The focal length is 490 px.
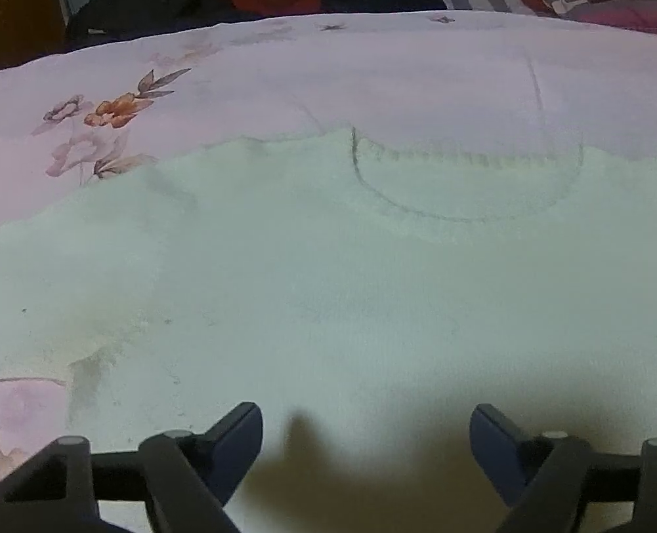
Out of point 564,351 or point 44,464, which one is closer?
point 44,464

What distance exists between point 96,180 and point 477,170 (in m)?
0.248

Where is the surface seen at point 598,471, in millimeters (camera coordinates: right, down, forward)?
(56, 42, 84)

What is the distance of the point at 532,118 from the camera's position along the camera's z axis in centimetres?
30.2

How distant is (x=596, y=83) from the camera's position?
33.0cm

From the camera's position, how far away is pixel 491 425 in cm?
12.4

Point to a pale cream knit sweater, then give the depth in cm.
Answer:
(381, 299), 22.1 cm

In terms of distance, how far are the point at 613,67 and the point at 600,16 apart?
0.885m

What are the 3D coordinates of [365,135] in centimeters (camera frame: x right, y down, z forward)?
(2.3, -8.3, 30.1)

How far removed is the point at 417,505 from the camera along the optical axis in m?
0.162

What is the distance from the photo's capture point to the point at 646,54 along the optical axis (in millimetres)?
362

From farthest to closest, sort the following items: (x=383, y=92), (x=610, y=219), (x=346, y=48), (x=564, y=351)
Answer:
(x=346, y=48), (x=383, y=92), (x=610, y=219), (x=564, y=351)

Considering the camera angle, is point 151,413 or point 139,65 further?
point 139,65

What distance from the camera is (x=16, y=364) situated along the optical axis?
22.0cm

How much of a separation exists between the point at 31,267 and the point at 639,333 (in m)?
0.341

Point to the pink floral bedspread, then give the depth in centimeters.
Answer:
(315, 69), 35.8 centimeters

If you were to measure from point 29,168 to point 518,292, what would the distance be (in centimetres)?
35.3

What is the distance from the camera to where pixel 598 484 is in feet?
0.273

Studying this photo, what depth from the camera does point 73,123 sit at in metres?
0.348
